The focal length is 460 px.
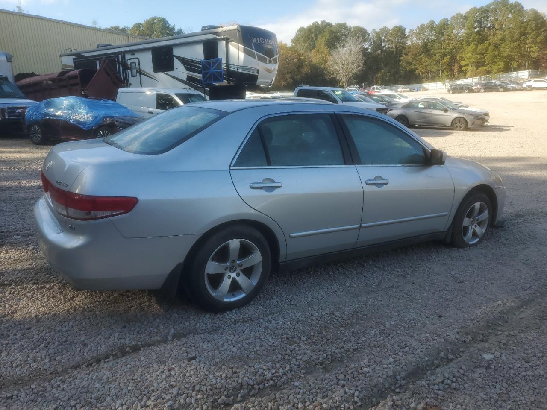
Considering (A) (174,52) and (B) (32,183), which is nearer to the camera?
(B) (32,183)

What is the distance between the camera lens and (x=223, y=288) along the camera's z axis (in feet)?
11.4

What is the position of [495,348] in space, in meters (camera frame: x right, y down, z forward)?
(1.51, 0.97, 3.14)

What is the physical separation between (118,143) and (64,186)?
852 mm

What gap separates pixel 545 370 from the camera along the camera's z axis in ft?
9.52

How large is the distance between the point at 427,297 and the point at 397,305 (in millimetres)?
324

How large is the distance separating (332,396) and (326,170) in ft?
6.19

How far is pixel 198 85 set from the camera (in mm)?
16156

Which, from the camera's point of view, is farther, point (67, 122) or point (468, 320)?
point (67, 122)

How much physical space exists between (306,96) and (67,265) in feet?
53.9

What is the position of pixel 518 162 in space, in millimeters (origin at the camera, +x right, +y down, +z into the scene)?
(5824, -1002, 11023)

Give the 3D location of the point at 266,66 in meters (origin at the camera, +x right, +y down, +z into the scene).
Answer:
(-0.25, -4.63, 15.52)

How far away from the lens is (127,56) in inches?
698

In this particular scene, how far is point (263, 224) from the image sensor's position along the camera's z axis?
3537 millimetres

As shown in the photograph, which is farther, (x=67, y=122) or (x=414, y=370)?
(x=67, y=122)

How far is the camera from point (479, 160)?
11.3 m

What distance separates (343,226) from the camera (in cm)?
399

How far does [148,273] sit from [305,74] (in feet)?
188

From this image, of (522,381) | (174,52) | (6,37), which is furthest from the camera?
(6,37)

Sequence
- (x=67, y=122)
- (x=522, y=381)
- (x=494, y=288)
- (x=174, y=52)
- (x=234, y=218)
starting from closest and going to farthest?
(x=522, y=381) → (x=234, y=218) → (x=494, y=288) → (x=67, y=122) → (x=174, y=52)

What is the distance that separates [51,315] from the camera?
133 inches

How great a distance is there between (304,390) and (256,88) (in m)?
14.7

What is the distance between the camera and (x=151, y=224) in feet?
10.00
